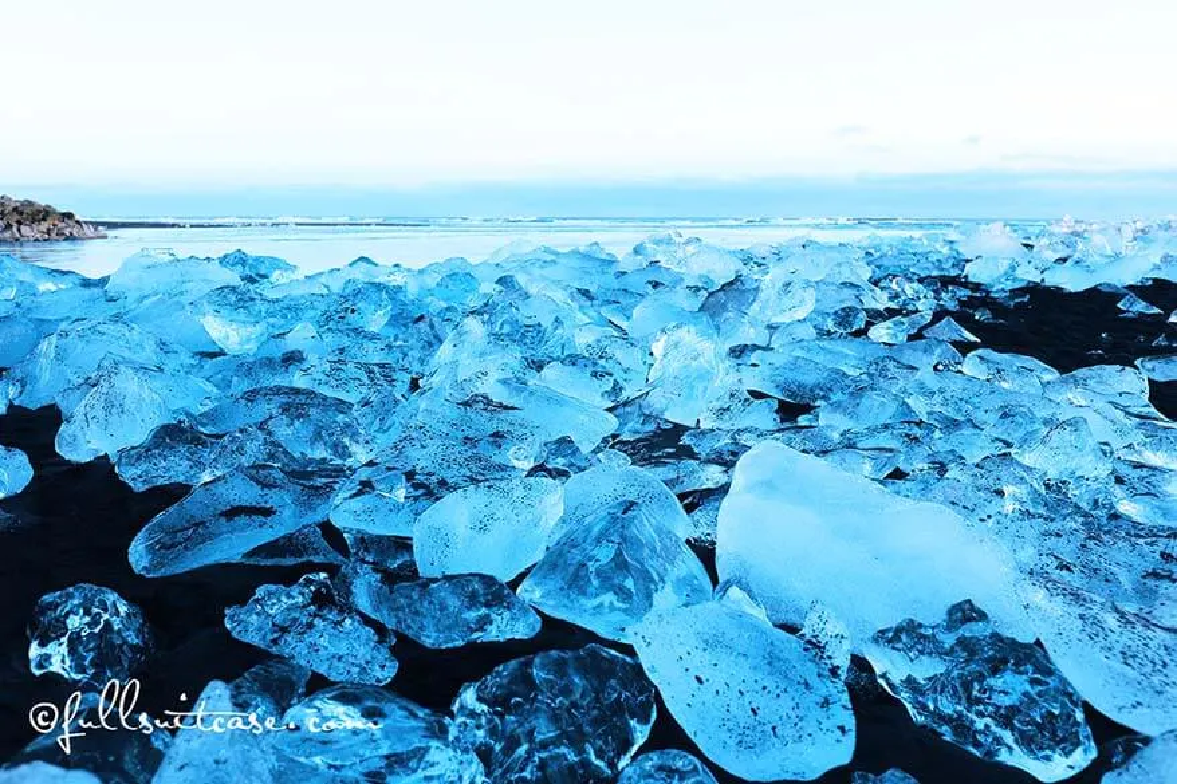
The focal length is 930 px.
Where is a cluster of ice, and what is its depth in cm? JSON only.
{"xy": [87, 635], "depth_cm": 130.8}
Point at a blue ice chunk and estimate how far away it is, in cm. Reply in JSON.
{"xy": [853, 548], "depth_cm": 155.7}
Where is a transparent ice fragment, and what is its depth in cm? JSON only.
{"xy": [314, 631], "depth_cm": 138.3}
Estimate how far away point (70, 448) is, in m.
2.137
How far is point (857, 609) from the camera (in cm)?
148.3
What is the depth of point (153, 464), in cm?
201.3
